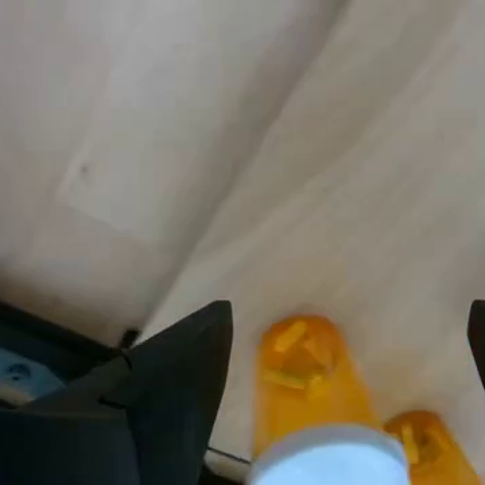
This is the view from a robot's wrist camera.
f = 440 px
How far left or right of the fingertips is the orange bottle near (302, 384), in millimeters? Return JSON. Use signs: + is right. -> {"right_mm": -12}
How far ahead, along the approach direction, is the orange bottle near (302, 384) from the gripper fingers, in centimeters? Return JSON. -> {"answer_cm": 1.9}
